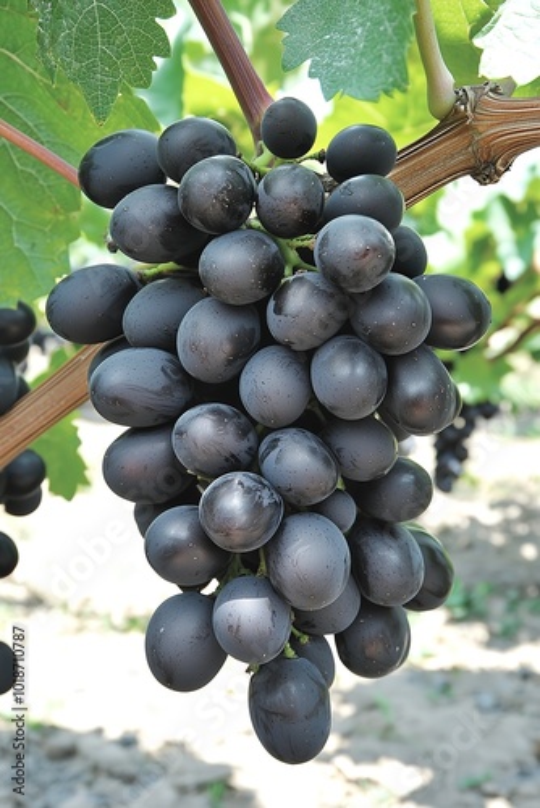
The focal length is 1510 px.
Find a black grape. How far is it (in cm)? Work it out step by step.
Location: (290, 708)
Edge pixels: (280, 656), (299, 761)
Span in the image = √((299 − 280)² + (761 − 656)²) = 107 px
Real span ≈ 2.6 cm
Depth = focal length × real span ÷ span in the image = 1510 × 2.6 ÷ 107 = 36.7 cm
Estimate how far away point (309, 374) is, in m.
0.370
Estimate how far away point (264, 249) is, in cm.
36.6
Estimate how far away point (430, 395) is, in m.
0.366
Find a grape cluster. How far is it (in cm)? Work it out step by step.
Location: (270, 399)
Edge pixels: (217, 123), (309, 758)
Span in the image = √((309 − 217)² + (758 − 123)²) = 642 px
Real span ≈ 15.8 cm
Depth = focal length × real span ÷ span in the image = 1510 × 15.8 ÷ 642 = 37.2 cm
